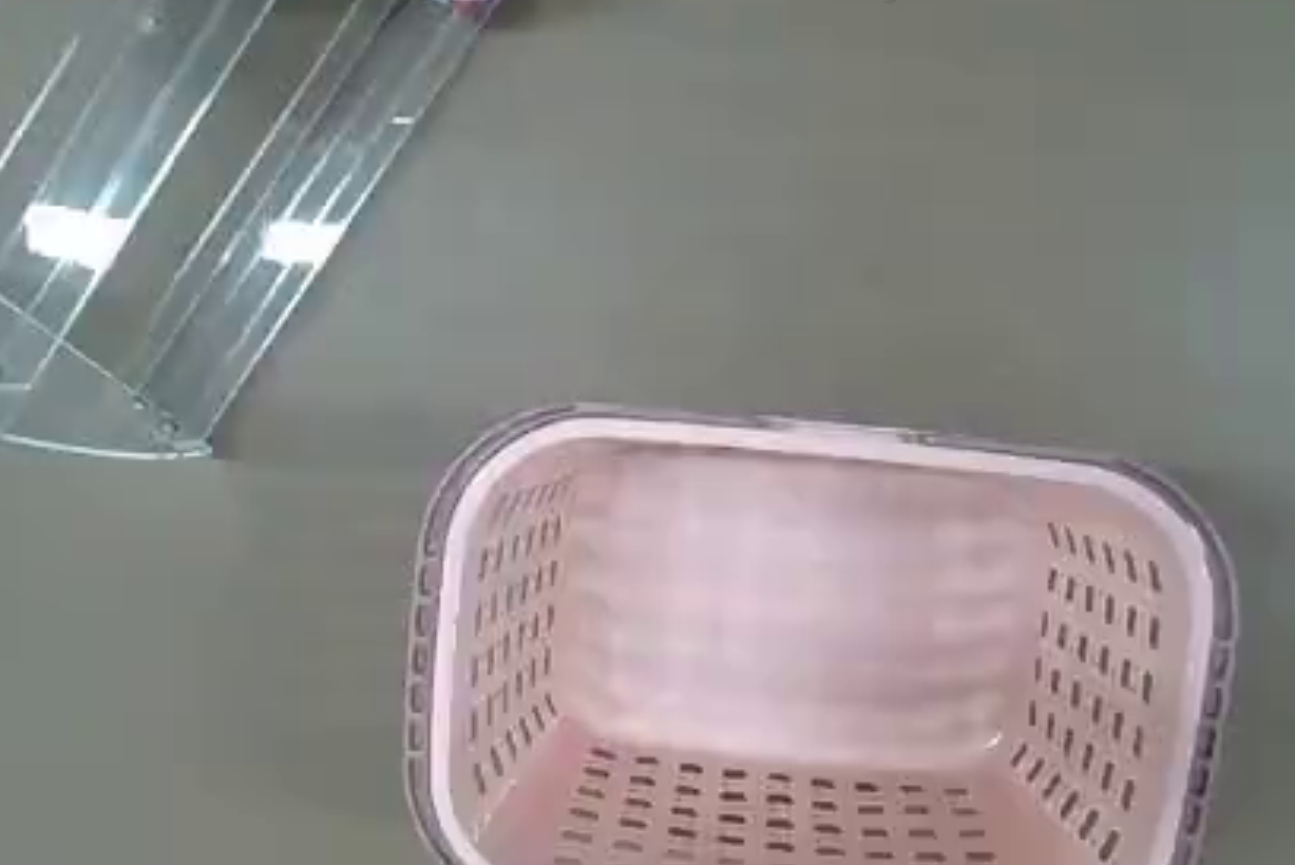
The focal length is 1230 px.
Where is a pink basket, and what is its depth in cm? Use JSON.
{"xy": [767, 679], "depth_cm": 62.9}
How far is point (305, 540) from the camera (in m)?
0.632
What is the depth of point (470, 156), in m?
0.597
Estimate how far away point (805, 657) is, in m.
0.626
